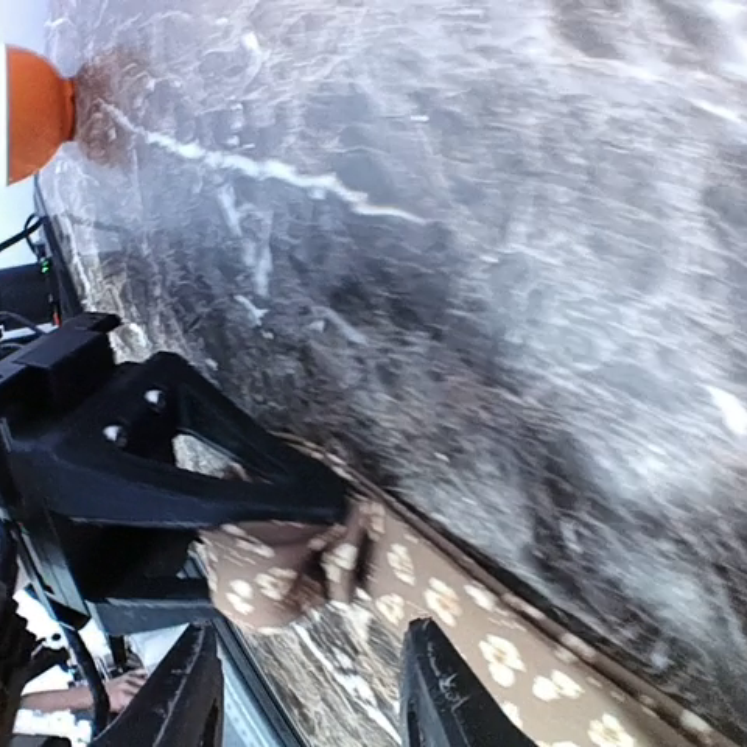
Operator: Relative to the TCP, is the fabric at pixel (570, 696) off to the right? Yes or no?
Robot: Yes.
